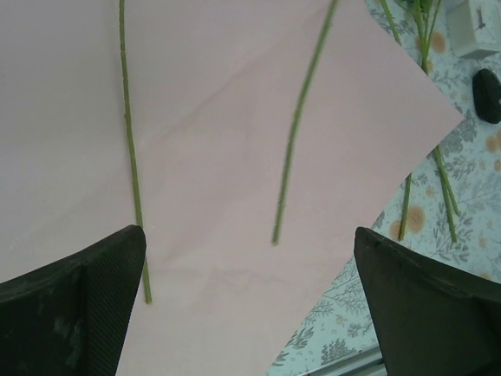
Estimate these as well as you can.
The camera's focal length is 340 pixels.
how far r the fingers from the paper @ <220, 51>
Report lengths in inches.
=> 11.8 in
